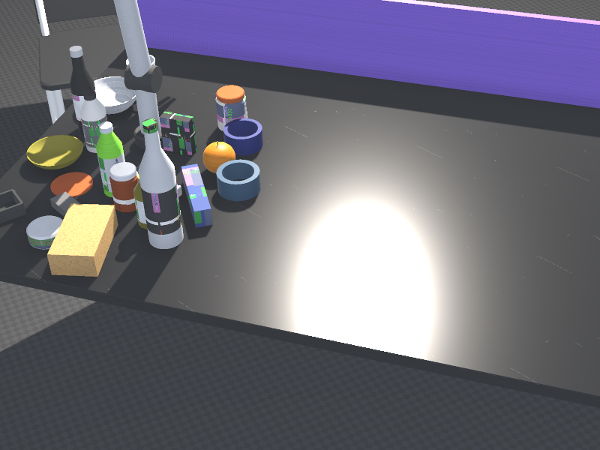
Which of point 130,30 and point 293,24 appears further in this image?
point 293,24

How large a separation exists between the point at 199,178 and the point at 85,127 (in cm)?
35.2

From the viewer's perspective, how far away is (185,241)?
7.401ft

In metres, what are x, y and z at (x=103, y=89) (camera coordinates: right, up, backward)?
(-0.528, 0.363, -2.746)

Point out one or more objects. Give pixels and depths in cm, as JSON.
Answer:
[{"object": "jar", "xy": [230, 105], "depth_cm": 254.1}, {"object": "bottle", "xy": [159, 192], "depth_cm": 214.3}]

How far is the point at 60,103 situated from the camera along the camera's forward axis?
4.136m

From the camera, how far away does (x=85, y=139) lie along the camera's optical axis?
100.09 inches

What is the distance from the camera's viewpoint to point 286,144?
2549mm

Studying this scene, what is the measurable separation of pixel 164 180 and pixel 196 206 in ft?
0.544

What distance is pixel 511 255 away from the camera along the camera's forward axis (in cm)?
218.1

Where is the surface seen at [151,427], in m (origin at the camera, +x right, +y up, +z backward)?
(-0.432, -0.587, -2.973)

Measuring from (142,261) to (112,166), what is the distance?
252mm

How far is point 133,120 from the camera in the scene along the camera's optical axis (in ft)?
8.734

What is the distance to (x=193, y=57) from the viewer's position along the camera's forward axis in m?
2.922

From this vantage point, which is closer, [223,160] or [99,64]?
[223,160]

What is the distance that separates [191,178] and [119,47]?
164.8 centimetres

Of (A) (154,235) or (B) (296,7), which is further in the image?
(B) (296,7)

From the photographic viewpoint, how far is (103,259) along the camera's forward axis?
2.203 m
